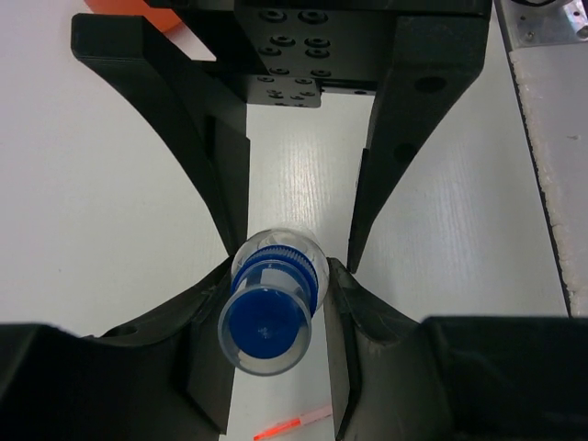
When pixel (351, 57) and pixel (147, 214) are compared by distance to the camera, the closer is pixel (351, 57).
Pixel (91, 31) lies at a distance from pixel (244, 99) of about 8.5 centimeters.
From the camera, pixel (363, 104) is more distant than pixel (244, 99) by 24.3 centimeters.
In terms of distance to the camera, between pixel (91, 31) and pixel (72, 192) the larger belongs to pixel (72, 192).
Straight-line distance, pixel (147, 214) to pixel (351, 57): 33.8 centimeters.
